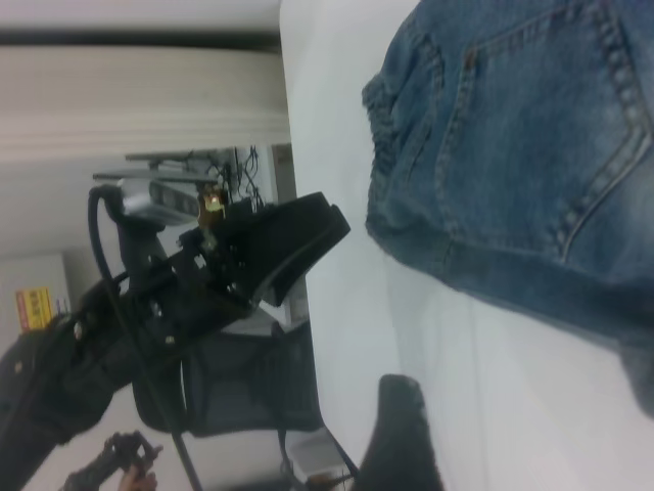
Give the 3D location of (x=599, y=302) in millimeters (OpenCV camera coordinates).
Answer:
(132, 24, 298)

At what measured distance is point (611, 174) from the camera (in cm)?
26.6

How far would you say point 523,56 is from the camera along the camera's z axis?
32.4 cm

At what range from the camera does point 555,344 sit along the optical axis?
360 millimetres

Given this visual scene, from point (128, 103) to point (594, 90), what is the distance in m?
0.652

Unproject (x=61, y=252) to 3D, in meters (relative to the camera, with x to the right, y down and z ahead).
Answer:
(-1.015, 0.005, 2.450)

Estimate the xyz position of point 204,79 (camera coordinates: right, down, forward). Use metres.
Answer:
(-0.157, -0.232, 0.845)

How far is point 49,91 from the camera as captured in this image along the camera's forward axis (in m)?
0.773

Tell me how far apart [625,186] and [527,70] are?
89 mm

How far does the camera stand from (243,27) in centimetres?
86.1

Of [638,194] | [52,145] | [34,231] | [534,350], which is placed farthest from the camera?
[34,231]

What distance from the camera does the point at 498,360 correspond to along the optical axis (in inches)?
16.84

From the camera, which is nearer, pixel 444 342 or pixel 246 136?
pixel 444 342

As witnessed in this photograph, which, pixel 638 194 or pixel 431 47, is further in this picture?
pixel 431 47

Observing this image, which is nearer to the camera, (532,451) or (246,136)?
(532,451)

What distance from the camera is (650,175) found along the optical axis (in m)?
0.255

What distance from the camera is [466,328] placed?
18.37 inches

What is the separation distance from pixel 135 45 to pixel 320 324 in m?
0.460

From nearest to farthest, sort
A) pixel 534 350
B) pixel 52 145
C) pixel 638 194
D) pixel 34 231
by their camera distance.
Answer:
pixel 638 194, pixel 534 350, pixel 52 145, pixel 34 231

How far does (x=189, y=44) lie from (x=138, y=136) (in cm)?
16.3

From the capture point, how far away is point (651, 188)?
0.830 ft

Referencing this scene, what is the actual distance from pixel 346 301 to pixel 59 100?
43.3cm

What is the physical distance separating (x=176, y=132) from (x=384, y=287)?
386 millimetres
